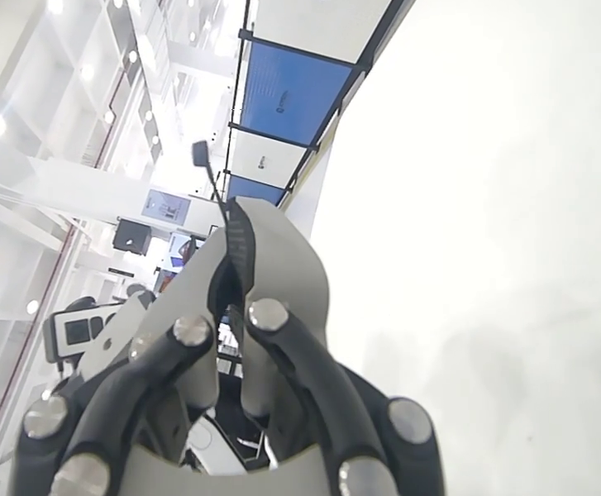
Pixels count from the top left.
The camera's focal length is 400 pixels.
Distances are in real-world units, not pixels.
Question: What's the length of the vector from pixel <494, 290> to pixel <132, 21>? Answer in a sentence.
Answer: My estimate is 833.8 cm.

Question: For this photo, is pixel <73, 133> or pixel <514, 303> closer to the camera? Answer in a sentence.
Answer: Pixel <514, 303> is closer.

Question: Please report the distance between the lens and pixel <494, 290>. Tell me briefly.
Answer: Approximately 21.4 cm.

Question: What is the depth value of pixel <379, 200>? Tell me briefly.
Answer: Around 39.5 cm.

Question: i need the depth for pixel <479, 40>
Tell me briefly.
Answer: Roughly 29.1 cm.

